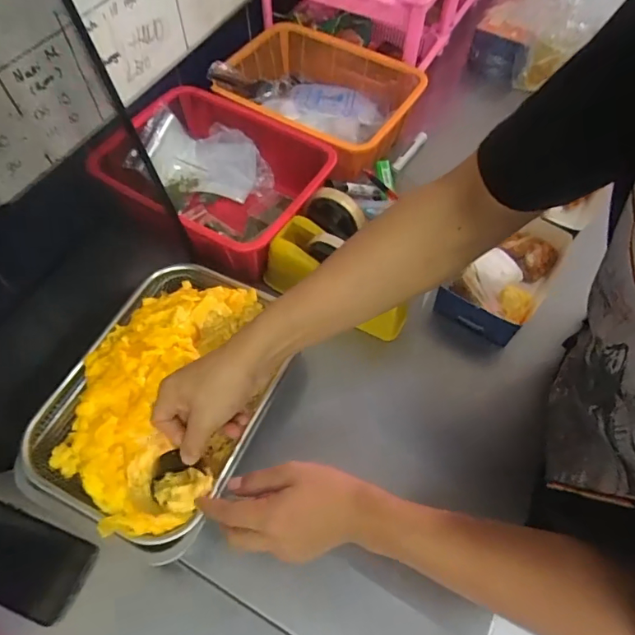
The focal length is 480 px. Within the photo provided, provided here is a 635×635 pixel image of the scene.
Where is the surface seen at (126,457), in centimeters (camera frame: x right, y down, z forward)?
(-18.8, 13.8, 47.5)

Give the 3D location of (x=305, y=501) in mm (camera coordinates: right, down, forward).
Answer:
(-10, 161, 425)

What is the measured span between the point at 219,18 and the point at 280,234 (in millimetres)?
417

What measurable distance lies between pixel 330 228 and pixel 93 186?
33.0 centimetres

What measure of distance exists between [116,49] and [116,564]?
0.621 m

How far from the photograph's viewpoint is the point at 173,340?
0.522 meters

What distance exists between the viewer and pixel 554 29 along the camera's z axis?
85.5cm

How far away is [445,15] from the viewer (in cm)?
92.1

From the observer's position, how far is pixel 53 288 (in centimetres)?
69.1

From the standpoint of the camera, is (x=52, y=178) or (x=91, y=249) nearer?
(x=52, y=178)

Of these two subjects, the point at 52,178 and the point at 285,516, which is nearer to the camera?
the point at 285,516

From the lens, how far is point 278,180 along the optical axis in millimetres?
770

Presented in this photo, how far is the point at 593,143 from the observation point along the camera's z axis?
0.361m

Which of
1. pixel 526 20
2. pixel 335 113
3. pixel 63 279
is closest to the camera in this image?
pixel 63 279

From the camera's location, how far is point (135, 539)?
0.453 m

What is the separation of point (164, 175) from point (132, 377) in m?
0.385

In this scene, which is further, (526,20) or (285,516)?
(526,20)

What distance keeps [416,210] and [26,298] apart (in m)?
0.555

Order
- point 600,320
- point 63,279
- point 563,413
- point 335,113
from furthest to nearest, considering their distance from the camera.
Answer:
point 335,113 → point 63,279 → point 563,413 → point 600,320

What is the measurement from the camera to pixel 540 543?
0.394 metres

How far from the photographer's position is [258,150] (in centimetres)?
74.9

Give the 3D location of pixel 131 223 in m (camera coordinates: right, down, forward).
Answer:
(-0.279, -0.141, 0.725)

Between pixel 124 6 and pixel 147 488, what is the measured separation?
1.927 ft
